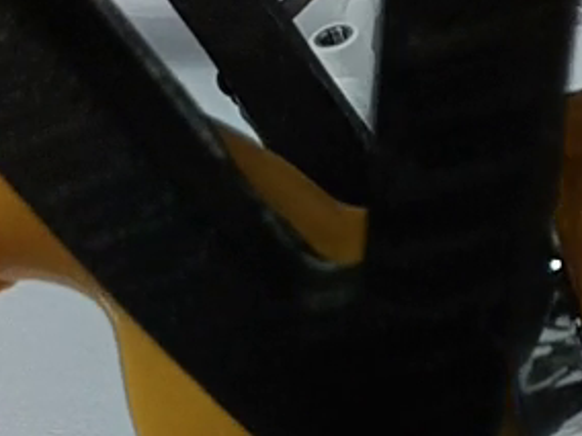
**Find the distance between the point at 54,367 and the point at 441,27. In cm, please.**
38.2 centimetres.

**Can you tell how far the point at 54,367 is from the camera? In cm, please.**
37.8 centimetres.

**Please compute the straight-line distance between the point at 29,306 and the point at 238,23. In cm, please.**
35.5 centimetres.

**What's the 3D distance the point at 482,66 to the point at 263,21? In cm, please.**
6.0 centimetres.

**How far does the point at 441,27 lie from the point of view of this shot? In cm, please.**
3.6 centimetres.

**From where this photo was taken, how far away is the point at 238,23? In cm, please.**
9.2 centimetres.

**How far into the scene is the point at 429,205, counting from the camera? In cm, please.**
4.0 centimetres.

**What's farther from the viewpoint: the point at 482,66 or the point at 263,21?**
The point at 263,21.

